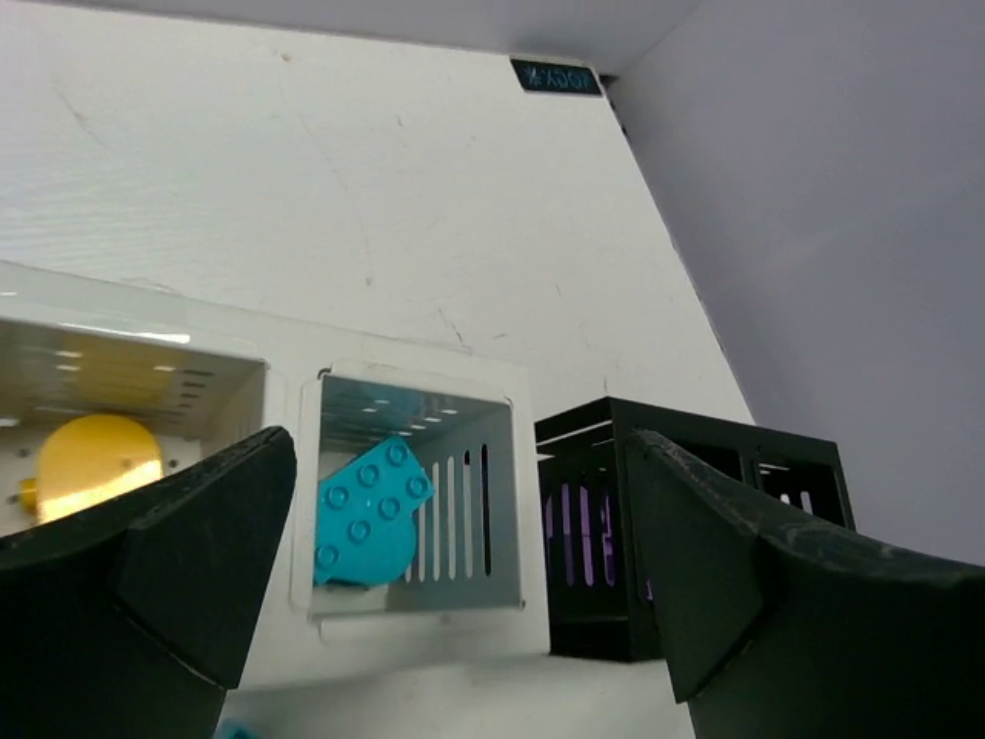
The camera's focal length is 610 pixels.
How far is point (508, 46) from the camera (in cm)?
50.8
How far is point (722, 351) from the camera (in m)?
0.610
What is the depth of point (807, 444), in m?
0.341
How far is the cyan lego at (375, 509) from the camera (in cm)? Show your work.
True size: about 5.7 cm
Edge pixels: (371, 585), (379, 442)
Size in pixels = sqrt((379 - 371)^2 + (585 - 442)^2) = 143 px
Distance = focal length * true size / size in pixels = 610 * 5.7 / 143 = 24.3 cm
